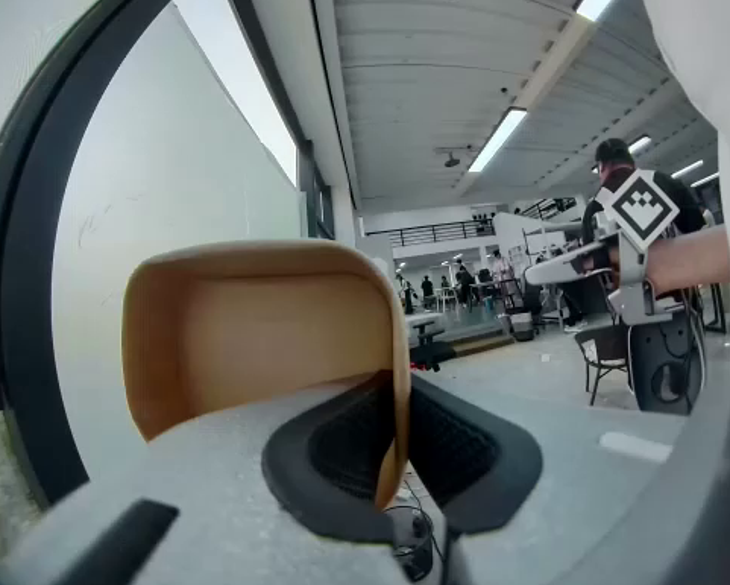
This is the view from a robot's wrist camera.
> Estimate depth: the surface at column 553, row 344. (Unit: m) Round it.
2.95
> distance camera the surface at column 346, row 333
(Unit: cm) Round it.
13
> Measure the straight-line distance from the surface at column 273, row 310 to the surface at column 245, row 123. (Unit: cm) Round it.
125
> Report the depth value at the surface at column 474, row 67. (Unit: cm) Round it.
142
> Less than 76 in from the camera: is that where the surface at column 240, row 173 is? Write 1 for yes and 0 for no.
1
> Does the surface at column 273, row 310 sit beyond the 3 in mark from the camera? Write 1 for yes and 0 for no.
1
